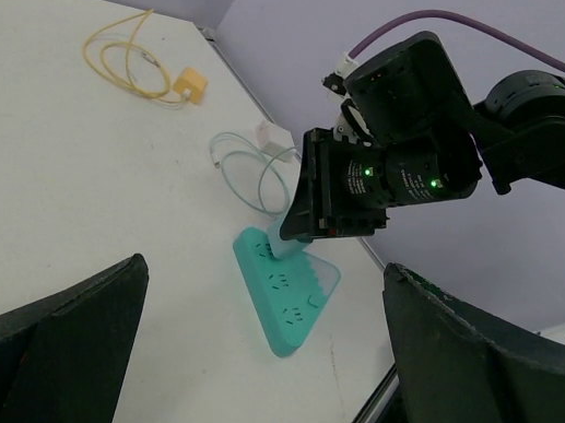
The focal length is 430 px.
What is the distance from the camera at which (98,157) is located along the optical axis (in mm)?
466

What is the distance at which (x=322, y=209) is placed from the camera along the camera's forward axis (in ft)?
1.287

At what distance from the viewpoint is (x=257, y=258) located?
48.9 centimetres

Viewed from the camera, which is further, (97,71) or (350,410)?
(97,71)

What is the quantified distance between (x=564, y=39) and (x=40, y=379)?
72.3 centimetres

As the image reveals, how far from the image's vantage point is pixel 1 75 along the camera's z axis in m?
0.449

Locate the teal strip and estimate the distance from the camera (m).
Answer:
(289, 304), 0.468 m

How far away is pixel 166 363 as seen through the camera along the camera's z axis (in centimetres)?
37.1

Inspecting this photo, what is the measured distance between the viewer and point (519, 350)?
74 mm

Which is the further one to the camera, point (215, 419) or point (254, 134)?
point (254, 134)

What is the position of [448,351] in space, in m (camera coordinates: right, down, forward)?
(0.035, 0.030, 0.090)

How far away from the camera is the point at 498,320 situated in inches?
3.68

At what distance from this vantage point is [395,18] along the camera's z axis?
70.7 cm

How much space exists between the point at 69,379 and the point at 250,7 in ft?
2.867

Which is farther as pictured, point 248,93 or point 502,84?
point 248,93

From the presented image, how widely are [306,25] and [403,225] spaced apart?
408 millimetres

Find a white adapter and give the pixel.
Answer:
(273, 134)

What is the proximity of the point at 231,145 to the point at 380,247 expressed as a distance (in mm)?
341

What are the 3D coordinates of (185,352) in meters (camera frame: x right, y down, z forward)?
(-0.089, 0.129, 0.389)
